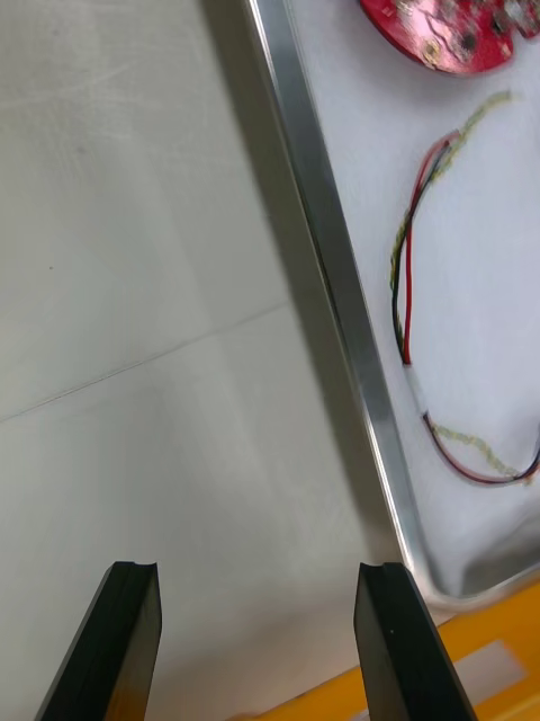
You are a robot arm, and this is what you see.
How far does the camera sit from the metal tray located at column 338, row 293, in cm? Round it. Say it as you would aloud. Eighteen centimetres.
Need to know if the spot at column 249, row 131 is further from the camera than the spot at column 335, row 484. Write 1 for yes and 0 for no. 0
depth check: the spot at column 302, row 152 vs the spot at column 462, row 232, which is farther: The spot at column 462, row 232.
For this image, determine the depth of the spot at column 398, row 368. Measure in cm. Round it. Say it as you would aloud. Twenty centimetres.
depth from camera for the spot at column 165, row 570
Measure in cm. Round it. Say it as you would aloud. Twenty centimetres.
